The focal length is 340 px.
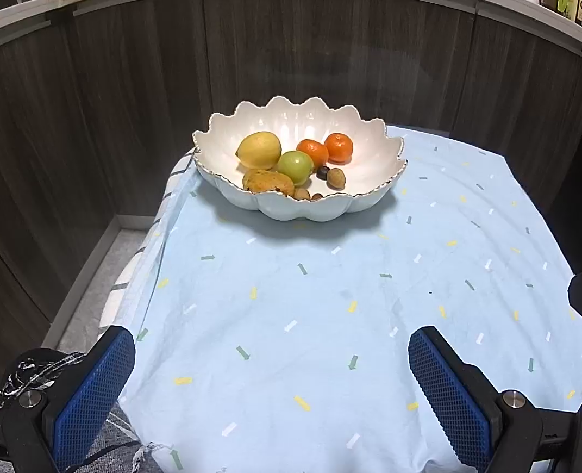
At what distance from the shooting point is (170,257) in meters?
0.35

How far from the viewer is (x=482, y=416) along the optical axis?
0.06m

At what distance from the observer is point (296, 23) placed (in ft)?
1.94

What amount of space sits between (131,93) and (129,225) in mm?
483

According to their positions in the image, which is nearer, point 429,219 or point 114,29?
point 429,219

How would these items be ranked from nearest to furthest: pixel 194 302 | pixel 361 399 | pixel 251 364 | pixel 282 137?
pixel 361 399, pixel 251 364, pixel 194 302, pixel 282 137

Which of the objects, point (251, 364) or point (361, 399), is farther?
point (251, 364)

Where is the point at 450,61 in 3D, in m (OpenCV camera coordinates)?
(0.359, -0.384, 0.608)

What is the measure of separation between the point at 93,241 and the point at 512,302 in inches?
39.92

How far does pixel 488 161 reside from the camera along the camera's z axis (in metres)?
0.53

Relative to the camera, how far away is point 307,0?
553mm

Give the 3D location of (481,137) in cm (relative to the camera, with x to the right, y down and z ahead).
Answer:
(48.6, -24.7, 72.5)

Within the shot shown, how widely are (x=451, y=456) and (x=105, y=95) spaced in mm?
956

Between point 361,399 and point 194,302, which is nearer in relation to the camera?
point 361,399

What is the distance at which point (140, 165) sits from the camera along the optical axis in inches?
34.03

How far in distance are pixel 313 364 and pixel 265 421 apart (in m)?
0.07

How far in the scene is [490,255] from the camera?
36.6 centimetres

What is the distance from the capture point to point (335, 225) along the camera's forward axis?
0.40 meters

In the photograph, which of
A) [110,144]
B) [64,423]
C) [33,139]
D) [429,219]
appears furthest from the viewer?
[110,144]

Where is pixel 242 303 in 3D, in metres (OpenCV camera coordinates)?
(-0.046, 0.063, 0.312)

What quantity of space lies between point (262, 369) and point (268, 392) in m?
0.02

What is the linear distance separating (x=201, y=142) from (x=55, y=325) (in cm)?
66.4

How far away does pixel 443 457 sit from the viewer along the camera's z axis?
200 mm
